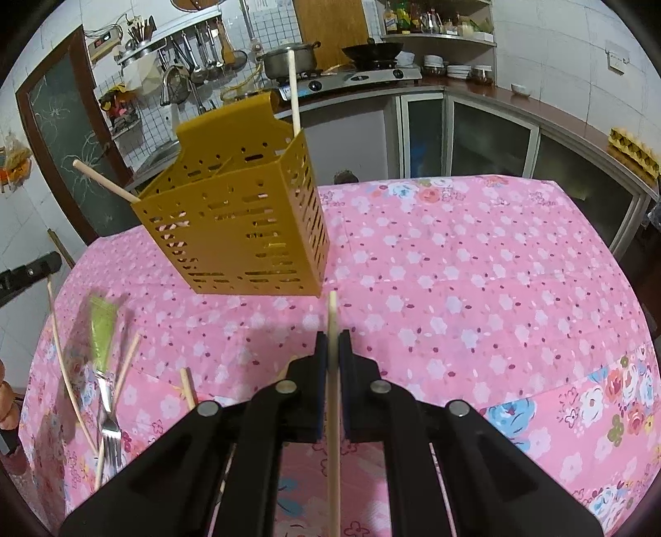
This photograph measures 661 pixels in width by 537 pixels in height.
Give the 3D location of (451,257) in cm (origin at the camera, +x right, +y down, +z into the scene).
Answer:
(11.8, -1.4, 23.0)

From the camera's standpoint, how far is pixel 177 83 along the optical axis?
2.557ft

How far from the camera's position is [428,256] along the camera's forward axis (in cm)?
23.6

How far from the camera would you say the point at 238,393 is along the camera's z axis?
176 millimetres

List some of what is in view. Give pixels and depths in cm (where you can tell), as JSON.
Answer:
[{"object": "pink flowered cloth", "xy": [475, 289], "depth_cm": 20.1}, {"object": "holder", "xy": [240, 231], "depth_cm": 18.2}, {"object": "green-handled fork", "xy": [103, 343]}]

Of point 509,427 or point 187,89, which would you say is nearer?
point 509,427

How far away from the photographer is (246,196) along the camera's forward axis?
0.157 m

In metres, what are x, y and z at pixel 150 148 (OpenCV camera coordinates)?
(-1.038, -0.709, 1.059)

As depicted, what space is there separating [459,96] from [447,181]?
0.992m

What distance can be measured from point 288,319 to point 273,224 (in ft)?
0.281

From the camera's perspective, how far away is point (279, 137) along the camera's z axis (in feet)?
0.634

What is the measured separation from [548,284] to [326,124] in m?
1.027

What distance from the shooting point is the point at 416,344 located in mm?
181

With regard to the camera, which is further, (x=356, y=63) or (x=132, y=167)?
(x=132, y=167)

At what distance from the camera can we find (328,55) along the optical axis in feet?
3.475

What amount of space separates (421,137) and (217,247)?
4.086ft

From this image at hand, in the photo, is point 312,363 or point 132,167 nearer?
point 312,363

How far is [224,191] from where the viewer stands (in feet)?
0.507
